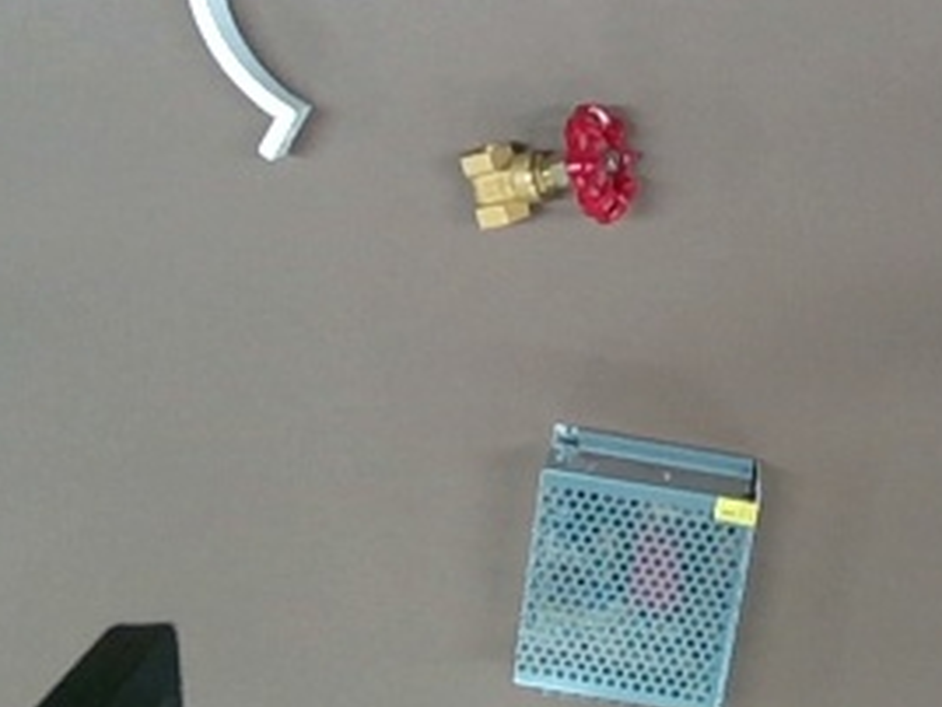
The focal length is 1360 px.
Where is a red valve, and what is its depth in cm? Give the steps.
Position in the image: (604, 162)
Edges: (595, 106), (606, 221)
Apparent size = sqrt((606 - 595)^2 + (221 - 106)^2) = 116 px
Actual size: about 4.9 cm
Distance = focal length * actual size / apparent size = 1360 * 4.9 / 116 = 57.4 cm
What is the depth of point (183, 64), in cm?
61.8
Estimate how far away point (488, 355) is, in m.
0.64
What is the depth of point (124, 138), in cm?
62.6
